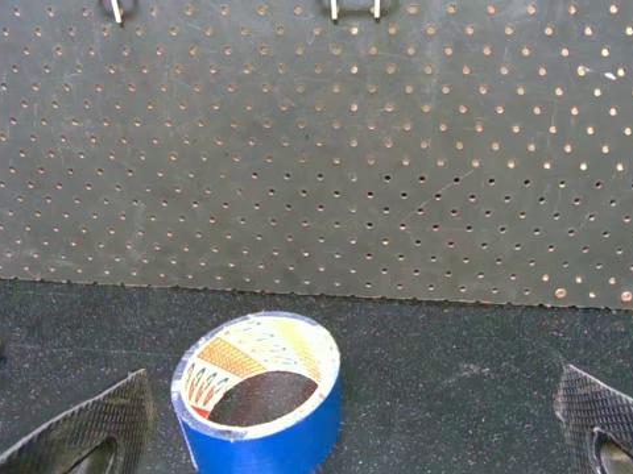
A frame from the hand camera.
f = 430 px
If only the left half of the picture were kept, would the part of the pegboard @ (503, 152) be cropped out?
Yes.

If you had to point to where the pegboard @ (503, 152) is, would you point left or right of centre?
Right.

